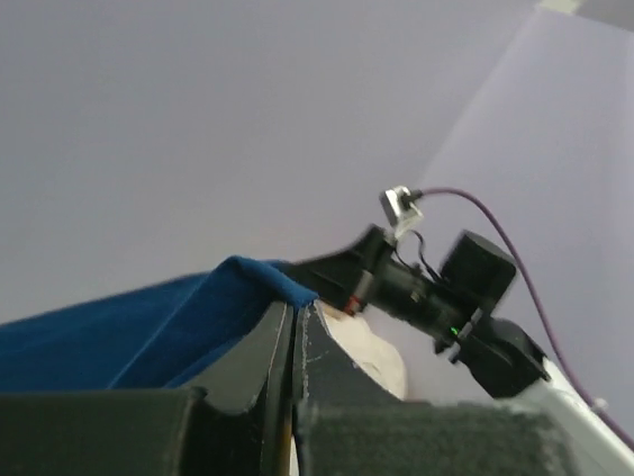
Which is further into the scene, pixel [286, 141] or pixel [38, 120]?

Pixel [286, 141]

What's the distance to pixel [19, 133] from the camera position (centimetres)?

53.0 cm

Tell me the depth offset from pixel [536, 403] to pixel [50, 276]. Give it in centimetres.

24.8 cm

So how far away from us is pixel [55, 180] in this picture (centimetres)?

58.8 cm

